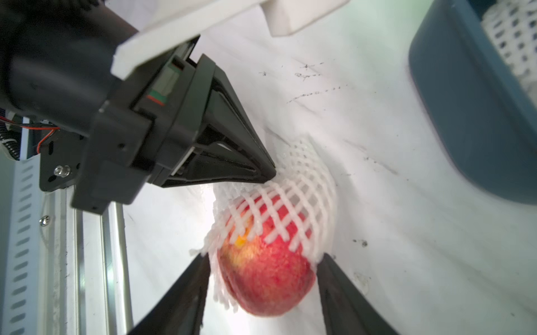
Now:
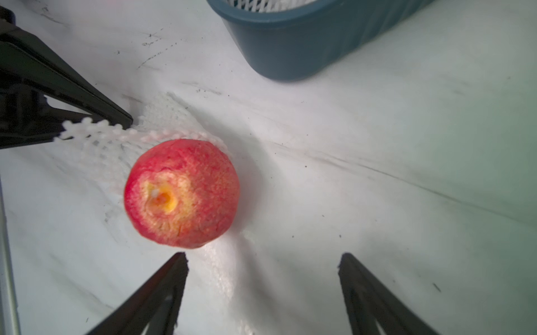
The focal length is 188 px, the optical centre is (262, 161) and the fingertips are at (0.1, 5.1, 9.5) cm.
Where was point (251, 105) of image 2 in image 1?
[439, 204]
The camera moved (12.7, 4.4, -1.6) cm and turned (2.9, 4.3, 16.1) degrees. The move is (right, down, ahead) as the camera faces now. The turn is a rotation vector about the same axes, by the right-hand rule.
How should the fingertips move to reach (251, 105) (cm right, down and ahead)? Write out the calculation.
Same point in image 1: (439, 204)
Lens distortion: small
Without the rotation = (439, 204) rotated by (-2.9, -4.3, -16.1) degrees = (421, 165)
Parallax in x = 421 - 251 = 170 px
Pixels from centre = 421 - 262 = 159 px
Depth = (focal length * move right - pixels from centre * move ahead) / parallax = (188 * 12.7 - 159 * (-1.6)) / 170 = (2387.6 - (-254.4)) / 170 = 2642 / 170 = 15.5 cm
Right of the camera ~ -0.9 cm
Down from the camera ~ -4.3 cm
From the fingertips = (right, down, depth) - fingertips = (-0.9, -4.3, 15.5) - (0.1, 5.1, 9.5) = (-1.0, -9.4, 6.0) cm
If I closed now, would that point be between the fingertips? no
